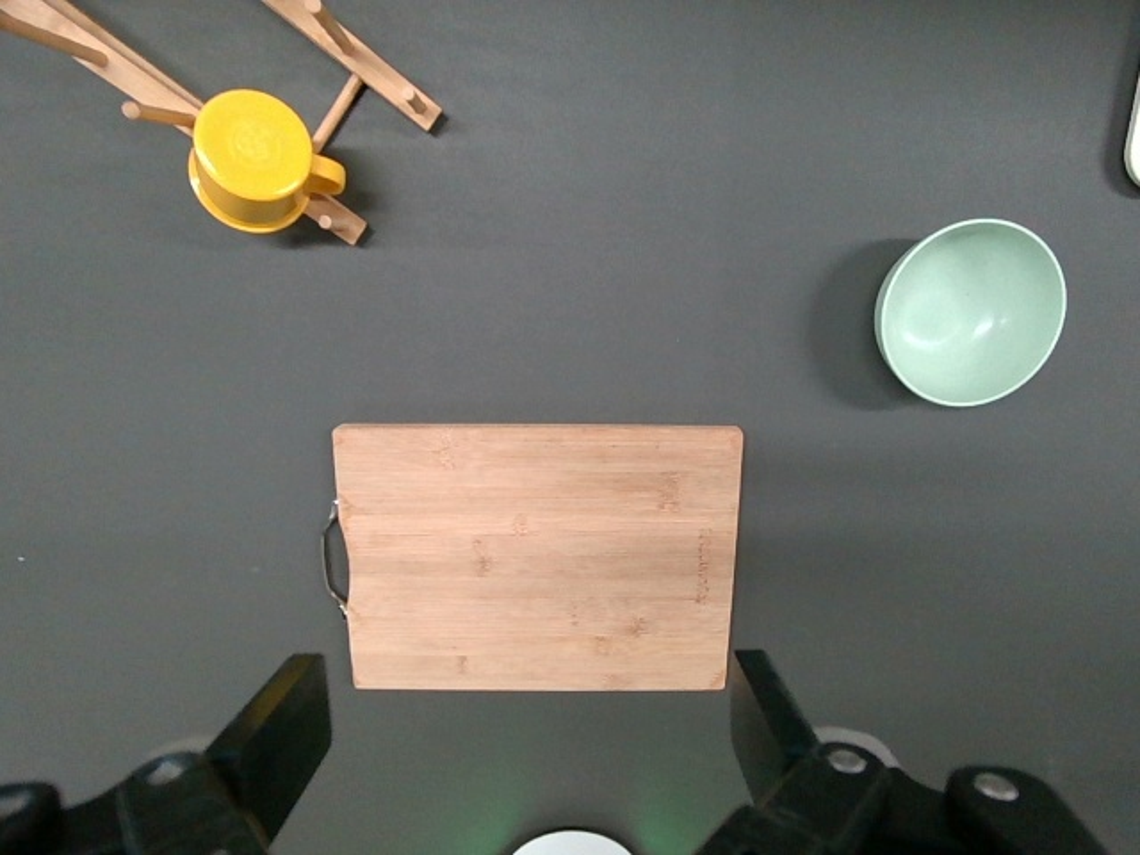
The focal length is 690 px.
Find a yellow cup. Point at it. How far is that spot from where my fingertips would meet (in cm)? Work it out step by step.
Where the fingertips would meet: at (532, 696), depth ~ 16.4 cm
Yellow cup: at (259, 162), depth ~ 41.9 cm
Forward = object depth - fingertip depth = 41.9 - 16.4 = 25.5 cm
Right of the fingertips ~ -18.3 cm
Down from the fingertips ~ -22.9 cm
Total distance = sqrt(forward**2 + right**2 + down**2) = sqrt(25.5**2 + (-18.3)**2 + (-22.9)**2) = 38.9 cm
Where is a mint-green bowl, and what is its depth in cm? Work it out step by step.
Location: (969, 312)
Opposite edges: (970, 219), (970, 407)
Span in pixels = 407 - 219 = 188 px
Physical span ~ 13.6 cm
Distance = focal length * physical span / span in pixels = 690 * 13.6 / 188 = 49.9 cm
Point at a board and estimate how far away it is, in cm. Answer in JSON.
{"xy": [540, 554], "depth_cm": 57.9}
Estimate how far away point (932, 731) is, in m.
0.638
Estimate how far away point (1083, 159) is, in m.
0.520
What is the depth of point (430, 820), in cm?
65.6
